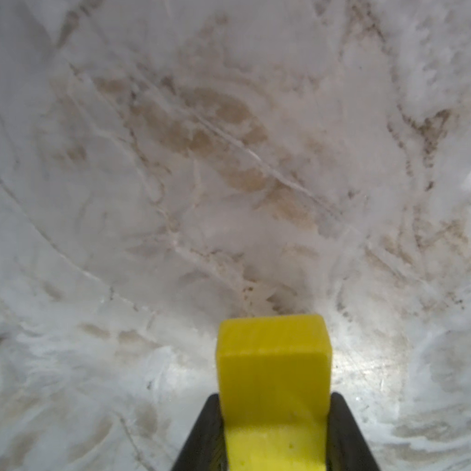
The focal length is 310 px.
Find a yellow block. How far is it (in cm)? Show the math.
Location: (274, 353)
Edge pixels: (220, 407), (329, 407)
Span in the image = 329 - 220 = 109 px
Real span ~ 2.8 cm
Distance = focal length * real span / span in the image = 310 * 2.8 / 109 = 8.0 cm
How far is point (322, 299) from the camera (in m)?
0.108
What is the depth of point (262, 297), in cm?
10.7
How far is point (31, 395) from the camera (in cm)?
11.4
